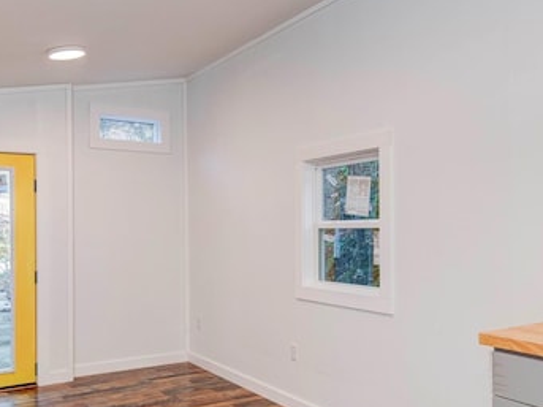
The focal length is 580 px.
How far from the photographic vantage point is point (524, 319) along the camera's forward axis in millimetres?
2499

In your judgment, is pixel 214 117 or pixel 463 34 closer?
pixel 463 34

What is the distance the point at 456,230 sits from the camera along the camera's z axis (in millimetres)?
2824

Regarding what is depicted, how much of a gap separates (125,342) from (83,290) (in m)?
0.62

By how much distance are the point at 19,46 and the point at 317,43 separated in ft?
6.07

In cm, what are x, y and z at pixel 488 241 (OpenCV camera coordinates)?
(99, 18, 267)

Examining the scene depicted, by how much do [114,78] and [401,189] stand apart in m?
2.91

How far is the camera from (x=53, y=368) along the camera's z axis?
476 centimetres

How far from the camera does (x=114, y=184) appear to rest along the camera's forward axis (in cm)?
519

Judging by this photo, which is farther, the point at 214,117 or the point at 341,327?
the point at 214,117

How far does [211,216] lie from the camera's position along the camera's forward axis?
16.8 ft

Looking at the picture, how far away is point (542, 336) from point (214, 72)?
12.4 ft

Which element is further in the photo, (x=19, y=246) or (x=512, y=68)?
(x=19, y=246)

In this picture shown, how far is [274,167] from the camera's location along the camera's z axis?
427cm

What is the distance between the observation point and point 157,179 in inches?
212

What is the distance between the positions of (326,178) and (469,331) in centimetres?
154

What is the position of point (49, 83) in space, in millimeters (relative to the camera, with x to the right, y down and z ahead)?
(-1801, -972, 4769)

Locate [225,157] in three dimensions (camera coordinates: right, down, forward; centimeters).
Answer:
(-39, -38, 490)

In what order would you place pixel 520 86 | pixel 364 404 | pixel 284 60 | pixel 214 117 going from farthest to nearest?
pixel 214 117 > pixel 284 60 > pixel 364 404 > pixel 520 86

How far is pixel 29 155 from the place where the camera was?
4.79 m

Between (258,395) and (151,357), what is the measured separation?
1.36 meters

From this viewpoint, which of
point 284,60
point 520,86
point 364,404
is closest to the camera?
point 520,86

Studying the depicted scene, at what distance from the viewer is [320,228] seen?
3.94 m
